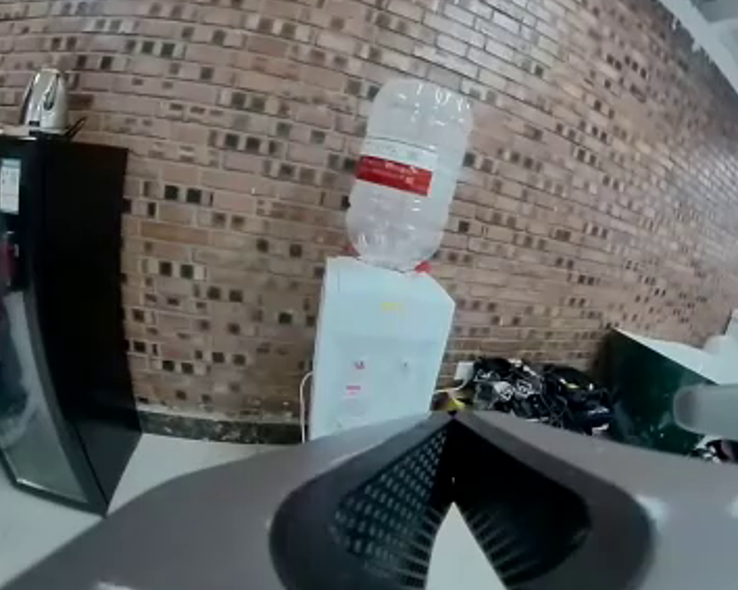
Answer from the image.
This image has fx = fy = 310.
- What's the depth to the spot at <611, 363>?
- 132.9 cm
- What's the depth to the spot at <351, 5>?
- 77.8 cm
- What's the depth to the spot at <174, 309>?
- 105.2 cm
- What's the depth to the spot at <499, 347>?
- 130.0 cm
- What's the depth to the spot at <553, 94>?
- 92.7 cm
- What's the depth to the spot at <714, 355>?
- 153.7 cm
